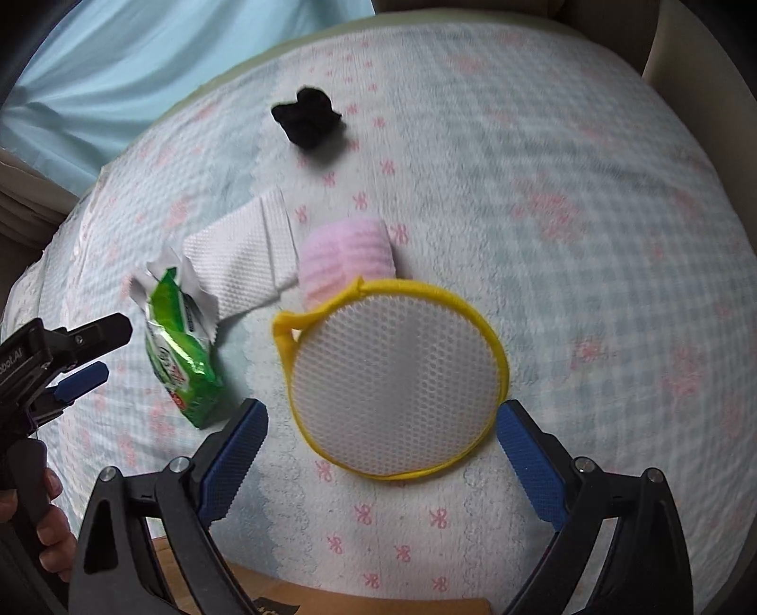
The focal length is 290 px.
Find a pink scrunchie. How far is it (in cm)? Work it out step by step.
Position in the image: (348, 258)
Edge pixels: (299, 274), (390, 240)
Span in the image = sqrt((390 - 299)^2 + (274 - 240)^2) = 97 px
True span: about 5.0 cm
Distance from the camera = focal length * true span / span in the image = 290 * 5.0 / 97 = 14.9 cm
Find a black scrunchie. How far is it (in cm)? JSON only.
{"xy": [308, 116], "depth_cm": 18.5}
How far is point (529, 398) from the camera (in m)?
0.15
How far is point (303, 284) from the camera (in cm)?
14.1
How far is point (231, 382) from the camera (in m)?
0.20
